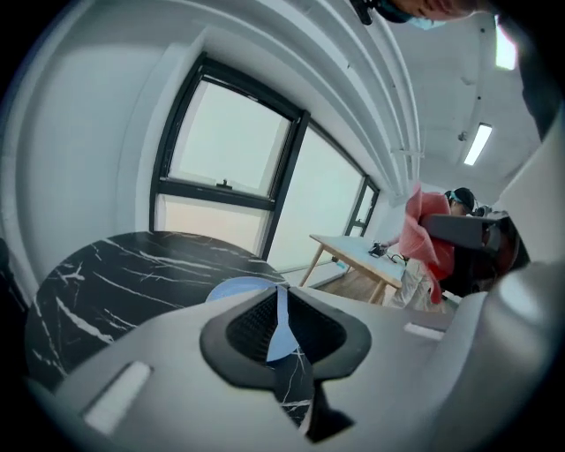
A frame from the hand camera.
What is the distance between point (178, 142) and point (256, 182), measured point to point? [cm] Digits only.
63.3
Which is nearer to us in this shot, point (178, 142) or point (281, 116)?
point (178, 142)
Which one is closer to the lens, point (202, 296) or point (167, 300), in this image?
point (167, 300)
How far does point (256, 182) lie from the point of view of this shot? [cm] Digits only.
106.2
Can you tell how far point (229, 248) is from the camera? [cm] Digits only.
58.7
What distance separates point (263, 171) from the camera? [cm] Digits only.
106.0
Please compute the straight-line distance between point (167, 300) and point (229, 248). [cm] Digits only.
35.6
